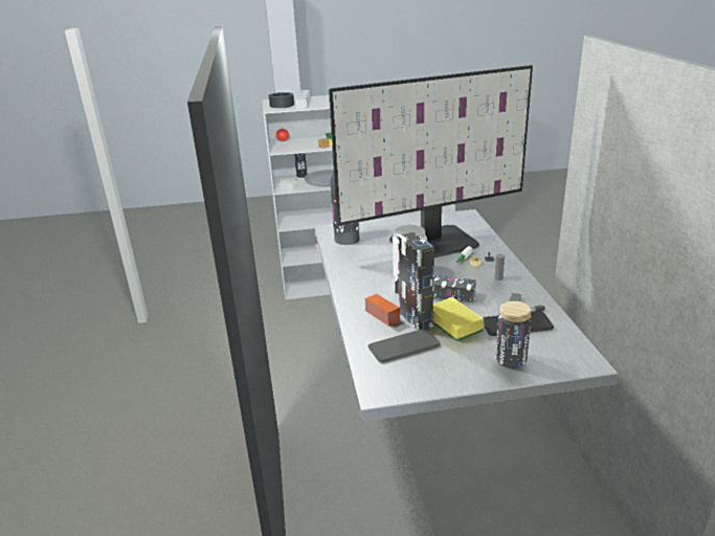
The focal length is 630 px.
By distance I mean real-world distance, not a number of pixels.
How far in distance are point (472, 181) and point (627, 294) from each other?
0.535m

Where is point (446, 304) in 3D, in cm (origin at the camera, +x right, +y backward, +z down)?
(20.3, -141.9, 8.2)

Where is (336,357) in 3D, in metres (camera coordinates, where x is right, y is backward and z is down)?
(-0.089, -2.709, 0.389)

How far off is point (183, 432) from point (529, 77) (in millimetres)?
1703

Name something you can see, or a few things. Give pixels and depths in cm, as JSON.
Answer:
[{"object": "phone", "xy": [403, 344], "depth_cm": 132.7}, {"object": "box", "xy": [416, 280], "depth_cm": 133.5}, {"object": "jar", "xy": [513, 334], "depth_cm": 121.0}, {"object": "sponge", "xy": [456, 319], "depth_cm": 135.8}]

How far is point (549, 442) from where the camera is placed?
218.7cm

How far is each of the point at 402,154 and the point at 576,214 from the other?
2.250ft

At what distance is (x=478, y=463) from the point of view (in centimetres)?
211.6

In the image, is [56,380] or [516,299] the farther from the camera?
[56,380]

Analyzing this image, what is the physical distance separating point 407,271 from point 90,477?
1471 mm

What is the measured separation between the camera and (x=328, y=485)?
2063mm

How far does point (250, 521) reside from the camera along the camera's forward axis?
194.6 cm

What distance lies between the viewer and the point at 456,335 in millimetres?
1336

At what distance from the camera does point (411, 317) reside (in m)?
1.398

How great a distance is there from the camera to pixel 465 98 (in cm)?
162.7

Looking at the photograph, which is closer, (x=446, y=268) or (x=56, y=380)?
(x=446, y=268)

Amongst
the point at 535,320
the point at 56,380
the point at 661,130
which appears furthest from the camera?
the point at 56,380

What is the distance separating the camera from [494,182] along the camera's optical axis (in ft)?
5.810
